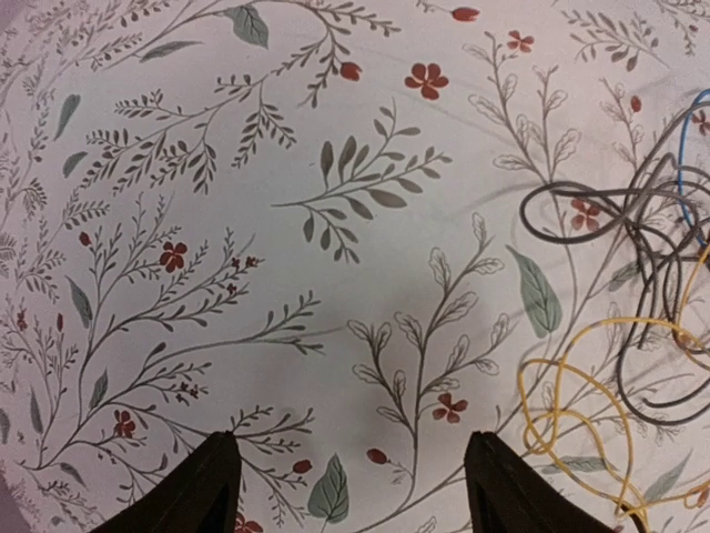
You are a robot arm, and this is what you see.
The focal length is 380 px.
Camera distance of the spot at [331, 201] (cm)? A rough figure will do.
14 cm
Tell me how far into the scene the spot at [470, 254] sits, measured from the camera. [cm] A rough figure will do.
13 cm
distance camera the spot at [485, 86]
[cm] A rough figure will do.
13 cm
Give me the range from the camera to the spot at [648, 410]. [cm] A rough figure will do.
11 cm
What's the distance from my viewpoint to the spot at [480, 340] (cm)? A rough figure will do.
13 cm
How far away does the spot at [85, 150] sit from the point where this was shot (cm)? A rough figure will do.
17 cm
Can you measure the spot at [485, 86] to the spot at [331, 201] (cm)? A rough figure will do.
8 cm
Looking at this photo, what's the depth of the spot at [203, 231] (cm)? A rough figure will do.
15 cm
